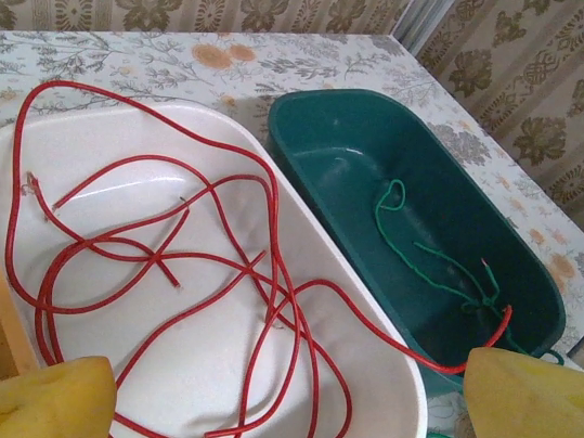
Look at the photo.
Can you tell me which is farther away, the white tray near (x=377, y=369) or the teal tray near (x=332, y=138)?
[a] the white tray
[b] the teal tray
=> [b]
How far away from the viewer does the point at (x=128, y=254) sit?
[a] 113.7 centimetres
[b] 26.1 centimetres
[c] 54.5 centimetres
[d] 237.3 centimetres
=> [b]
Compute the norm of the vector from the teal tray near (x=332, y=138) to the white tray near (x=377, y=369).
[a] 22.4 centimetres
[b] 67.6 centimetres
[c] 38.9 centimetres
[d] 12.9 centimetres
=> [a]
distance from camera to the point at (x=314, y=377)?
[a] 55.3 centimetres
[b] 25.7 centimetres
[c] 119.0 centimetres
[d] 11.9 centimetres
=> [b]
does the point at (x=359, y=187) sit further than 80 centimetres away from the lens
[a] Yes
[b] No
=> [b]
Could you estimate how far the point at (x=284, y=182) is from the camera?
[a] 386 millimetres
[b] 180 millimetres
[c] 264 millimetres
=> [c]
